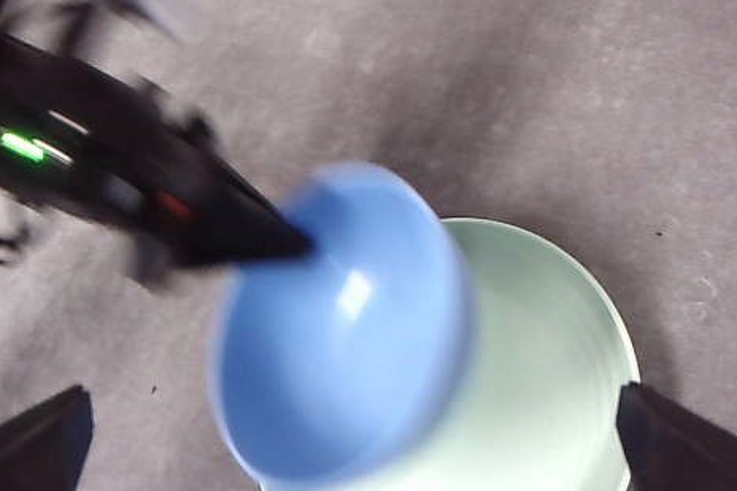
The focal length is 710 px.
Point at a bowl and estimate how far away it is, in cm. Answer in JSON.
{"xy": [342, 323], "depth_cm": 34.1}
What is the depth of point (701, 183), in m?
0.371
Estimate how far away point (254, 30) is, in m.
0.595
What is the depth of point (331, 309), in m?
0.345
